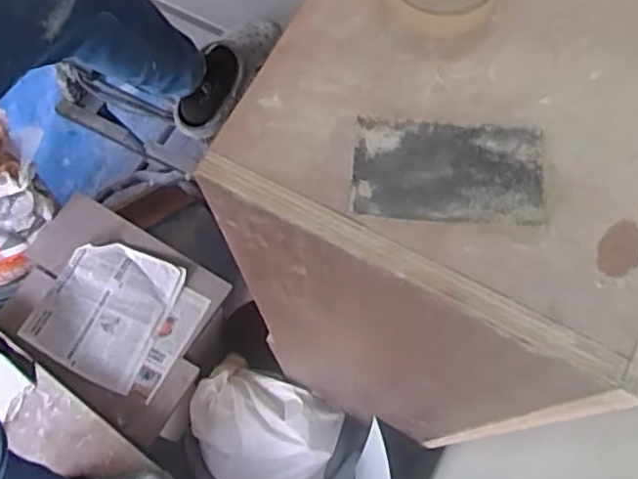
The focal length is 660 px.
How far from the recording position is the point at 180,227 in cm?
200.5

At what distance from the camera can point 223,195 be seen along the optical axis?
18.32 inches

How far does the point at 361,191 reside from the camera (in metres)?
0.445

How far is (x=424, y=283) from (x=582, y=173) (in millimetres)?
135

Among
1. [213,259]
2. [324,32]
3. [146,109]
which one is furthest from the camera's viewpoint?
[213,259]

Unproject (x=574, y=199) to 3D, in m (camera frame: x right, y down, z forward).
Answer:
(0.171, -0.026, 0.441)

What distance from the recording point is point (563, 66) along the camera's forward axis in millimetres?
472

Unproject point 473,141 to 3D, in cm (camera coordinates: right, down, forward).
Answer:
(10.6, -6.7, 45.4)

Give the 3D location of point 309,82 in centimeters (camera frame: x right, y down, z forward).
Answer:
(-0.7, -11.2, 47.3)

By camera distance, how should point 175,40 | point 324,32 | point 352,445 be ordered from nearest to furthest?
point 324,32, point 175,40, point 352,445

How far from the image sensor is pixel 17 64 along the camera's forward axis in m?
0.704

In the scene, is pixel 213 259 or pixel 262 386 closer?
pixel 262 386

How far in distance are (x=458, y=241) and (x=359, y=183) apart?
0.077 meters

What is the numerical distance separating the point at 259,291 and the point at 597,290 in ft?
1.176

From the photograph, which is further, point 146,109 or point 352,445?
point 352,445

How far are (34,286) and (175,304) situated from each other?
0.323 meters

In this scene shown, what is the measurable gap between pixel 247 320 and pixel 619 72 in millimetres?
1335

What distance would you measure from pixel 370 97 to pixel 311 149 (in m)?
0.059

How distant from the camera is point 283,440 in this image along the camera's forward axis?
1.487 metres

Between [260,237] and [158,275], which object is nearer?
[260,237]

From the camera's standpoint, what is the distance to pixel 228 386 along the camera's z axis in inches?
59.69

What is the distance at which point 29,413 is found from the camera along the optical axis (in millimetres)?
1328

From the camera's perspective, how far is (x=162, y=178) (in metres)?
1.677
